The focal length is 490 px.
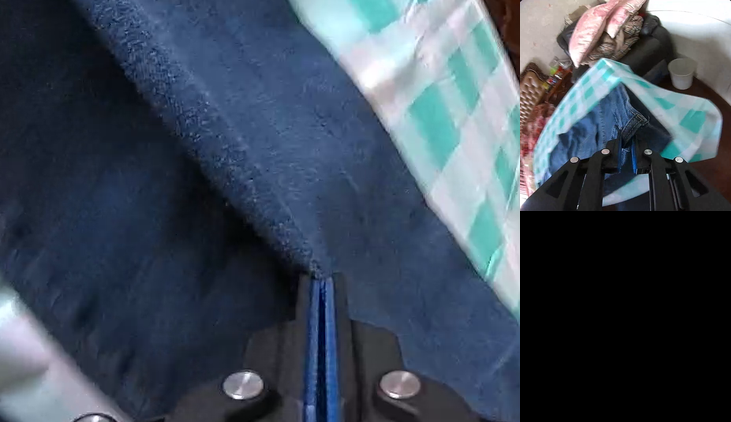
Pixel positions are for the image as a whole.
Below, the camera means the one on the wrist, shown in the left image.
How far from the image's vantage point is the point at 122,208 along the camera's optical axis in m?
0.166

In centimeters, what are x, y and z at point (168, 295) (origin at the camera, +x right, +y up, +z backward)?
(-3.3, -3.0, -17.1)

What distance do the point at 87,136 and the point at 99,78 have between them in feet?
0.073

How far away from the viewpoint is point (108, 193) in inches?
6.43

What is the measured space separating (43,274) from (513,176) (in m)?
0.480

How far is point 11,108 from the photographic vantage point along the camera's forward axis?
140 millimetres

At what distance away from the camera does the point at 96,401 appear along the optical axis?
0.488 ft

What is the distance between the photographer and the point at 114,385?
15.3 centimetres

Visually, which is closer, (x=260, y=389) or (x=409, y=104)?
(x=260, y=389)

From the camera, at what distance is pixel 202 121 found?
146 mm

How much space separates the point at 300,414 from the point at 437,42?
1.303 ft

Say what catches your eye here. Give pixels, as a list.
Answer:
- pants (183, 91)

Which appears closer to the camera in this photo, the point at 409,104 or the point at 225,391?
the point at 225,391

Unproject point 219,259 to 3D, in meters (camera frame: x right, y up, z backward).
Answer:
(-0.016, -0.019, -0.189)

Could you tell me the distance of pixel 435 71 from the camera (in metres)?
0.376

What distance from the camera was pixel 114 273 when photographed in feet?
0.524

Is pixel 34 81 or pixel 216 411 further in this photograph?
pixel 34 81

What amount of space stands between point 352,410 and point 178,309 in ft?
0.346
